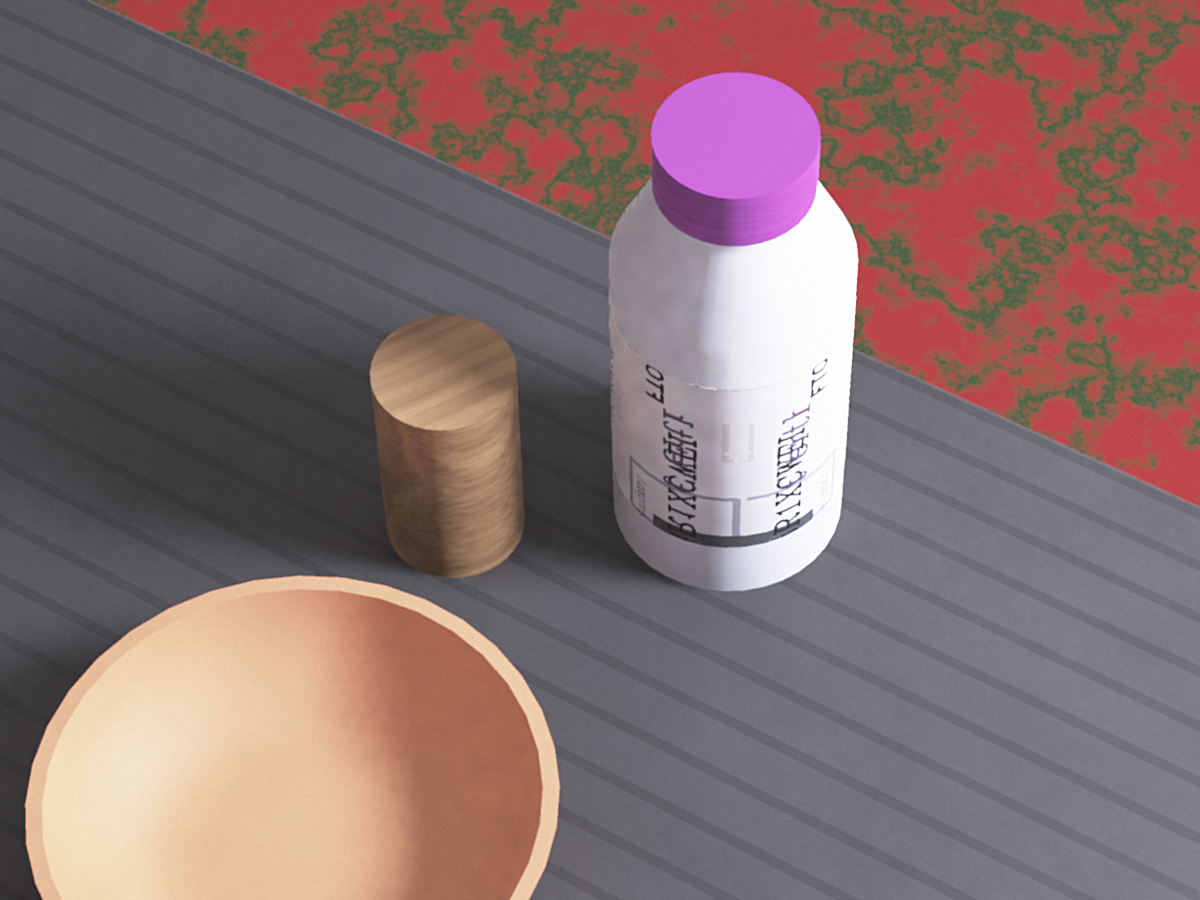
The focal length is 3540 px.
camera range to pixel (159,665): 0.670 m
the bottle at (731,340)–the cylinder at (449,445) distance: 0.063 m
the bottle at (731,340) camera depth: 0.640 m
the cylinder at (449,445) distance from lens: 0.670 m
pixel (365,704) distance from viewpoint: 0.678 m
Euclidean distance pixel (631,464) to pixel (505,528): 0.031 m
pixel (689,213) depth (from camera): 0.626 m
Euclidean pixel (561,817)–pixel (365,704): 0.044 m
